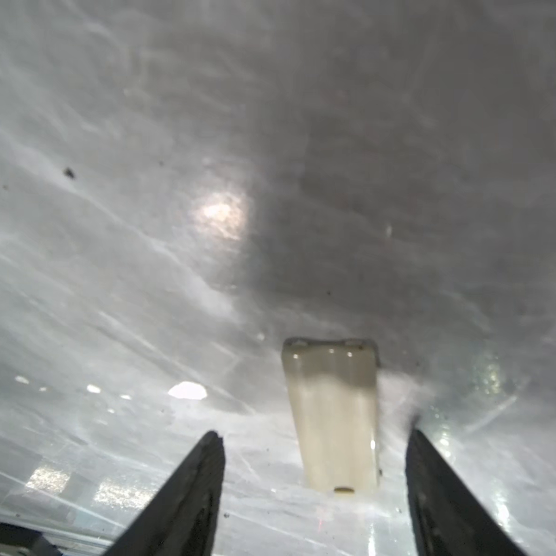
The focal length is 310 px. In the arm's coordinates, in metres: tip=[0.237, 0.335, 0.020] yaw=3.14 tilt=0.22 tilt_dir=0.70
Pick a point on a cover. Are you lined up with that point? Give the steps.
Cover: pixel (334, 414)
Going straight down, the gripper lands at: (308, 445)
Offset right in the image ≈ 0.008 m
Offset up in the image ≈ 0.014 m
Image right, in the arm's axes = (cos(yaw), sin(yaw)) = (cos(3.14), sin(3.14)) = (-1.000, 0.002)
Image up, in the arm's axes = (-sin(yaw), cos(yaw)) = (-0.002, -1.000)
Move = offset right * image right + offset up * image up = 0.008 * (-1.000, 0.002) + 0.014 * (-0.002, -1.000) = (-0.008, -0.014) m
Goal = tip + move = (0.237, 0.335) + (-0.008, -0.014) = (0.229, 0.321) m
Distance to move = sqrt((-0.008)^2 + (-0.014)^2) = 0.016 m
Lined up (within 0.02 m)? 0.016 < 0.02, so yes
